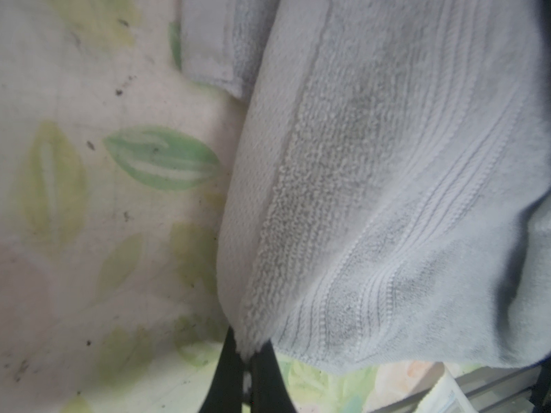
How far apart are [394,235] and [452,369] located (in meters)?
0.176

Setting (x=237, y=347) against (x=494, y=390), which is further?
(x=494, y=390)

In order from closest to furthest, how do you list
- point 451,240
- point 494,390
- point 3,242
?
1. point 3,242
2. point 451,240
3. point 494,390

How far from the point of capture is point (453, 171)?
9.3 cm

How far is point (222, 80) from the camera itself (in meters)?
0.077

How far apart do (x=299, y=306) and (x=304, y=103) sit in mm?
71

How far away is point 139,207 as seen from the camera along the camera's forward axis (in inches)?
2.98

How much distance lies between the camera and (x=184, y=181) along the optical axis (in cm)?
8.0

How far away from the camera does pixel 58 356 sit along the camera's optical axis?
7.5 centimetres

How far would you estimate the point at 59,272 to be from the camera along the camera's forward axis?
6.9cm

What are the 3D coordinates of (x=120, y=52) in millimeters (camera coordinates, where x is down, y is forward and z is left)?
(-43, 63, 47)

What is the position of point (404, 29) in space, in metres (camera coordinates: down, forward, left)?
(-0.049, 0.072, -0.037)

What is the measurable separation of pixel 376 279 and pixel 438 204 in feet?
0.119

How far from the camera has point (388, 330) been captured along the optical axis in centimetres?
11.7

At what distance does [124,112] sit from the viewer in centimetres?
6.7

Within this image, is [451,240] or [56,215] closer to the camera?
[56,215]

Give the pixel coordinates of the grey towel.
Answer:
(372, 196)
